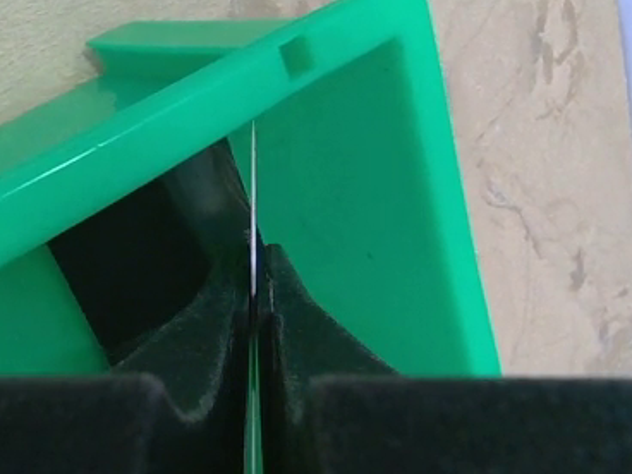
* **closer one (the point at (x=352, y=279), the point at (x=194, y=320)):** The point at (x=194, y=320)
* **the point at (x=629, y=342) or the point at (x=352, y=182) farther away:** The point at (x=629, y=342)
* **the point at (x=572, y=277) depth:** 367 mm
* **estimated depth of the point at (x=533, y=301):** 344 mm
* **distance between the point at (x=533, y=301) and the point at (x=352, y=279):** 188 mm
